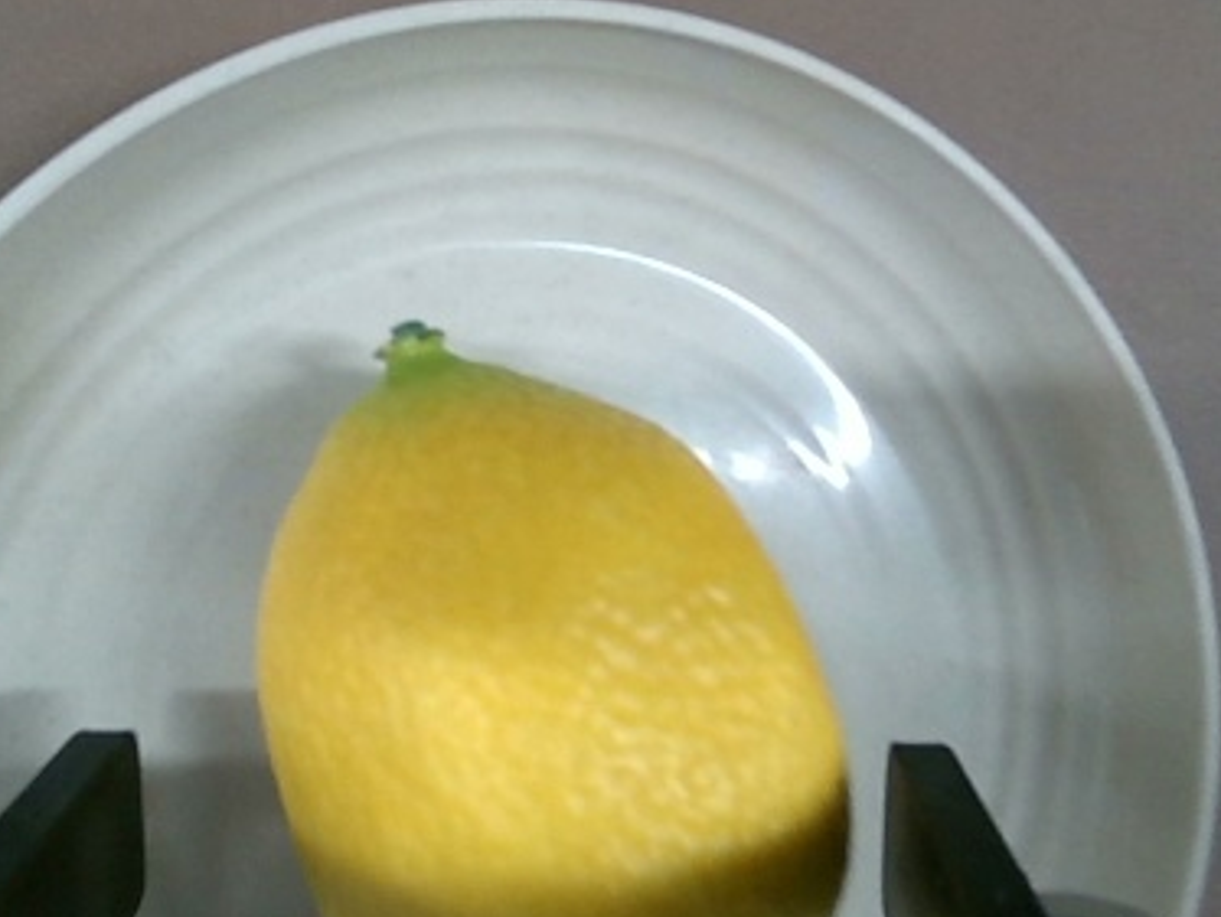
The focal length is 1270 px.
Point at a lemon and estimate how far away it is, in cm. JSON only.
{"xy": [553, 686], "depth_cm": 12.0}
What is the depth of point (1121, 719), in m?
0.191
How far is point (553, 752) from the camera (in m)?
0.119
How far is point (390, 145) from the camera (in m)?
0.167
